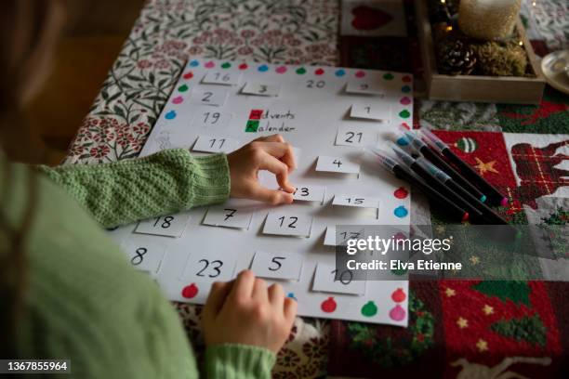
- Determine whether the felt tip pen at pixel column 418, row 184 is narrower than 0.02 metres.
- Yes
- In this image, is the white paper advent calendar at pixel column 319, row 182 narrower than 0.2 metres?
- No
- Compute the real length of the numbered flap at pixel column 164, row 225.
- Best guess, 0.055 metres.
